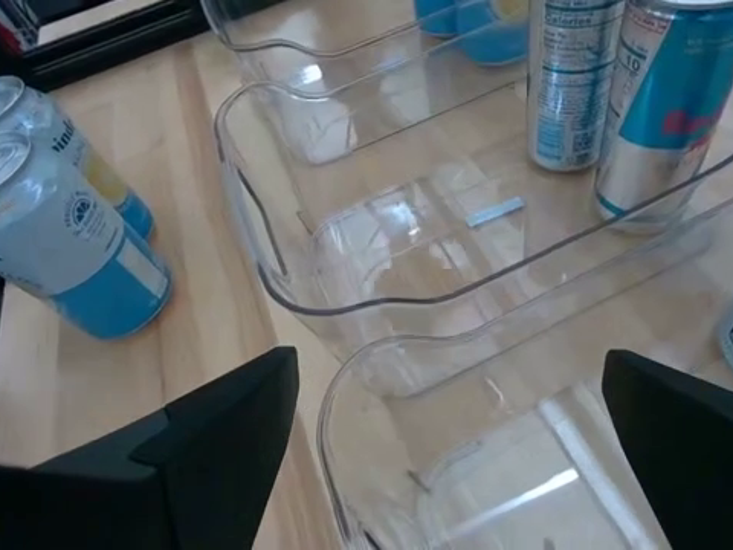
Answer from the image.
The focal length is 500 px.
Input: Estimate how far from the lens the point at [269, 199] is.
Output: Roughly 38.1 centimeters.
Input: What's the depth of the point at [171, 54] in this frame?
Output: I'd say 56.6 centimeters.
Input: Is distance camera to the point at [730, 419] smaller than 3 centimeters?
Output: nope
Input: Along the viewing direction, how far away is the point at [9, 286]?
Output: 39.4 centimeters, roughly.
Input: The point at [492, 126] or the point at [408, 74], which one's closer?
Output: The point at [492, 126] sits closer.
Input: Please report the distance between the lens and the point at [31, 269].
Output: The depth is 27.2 centimeters.
